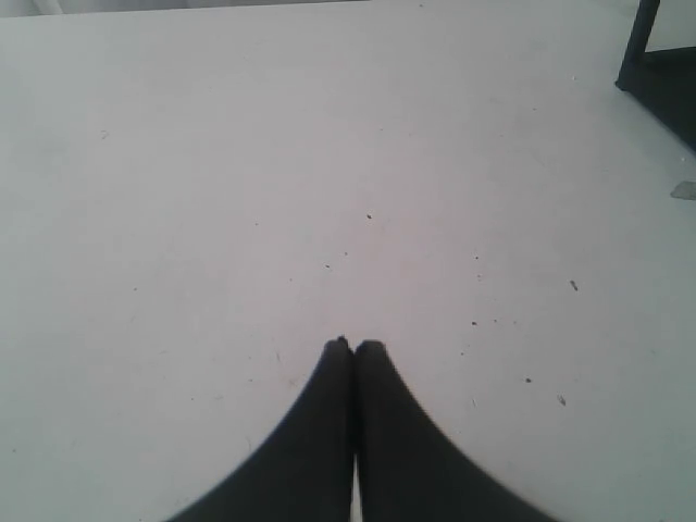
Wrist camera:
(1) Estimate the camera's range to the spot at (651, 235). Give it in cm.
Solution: approx. 36.4 centimeters
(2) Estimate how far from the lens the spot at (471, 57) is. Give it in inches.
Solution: approx. 23.0 inches
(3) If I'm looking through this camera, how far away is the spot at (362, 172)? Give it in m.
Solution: approx. 0.436 meters
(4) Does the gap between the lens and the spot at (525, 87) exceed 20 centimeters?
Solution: yep
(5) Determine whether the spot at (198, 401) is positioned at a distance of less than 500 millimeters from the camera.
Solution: yep
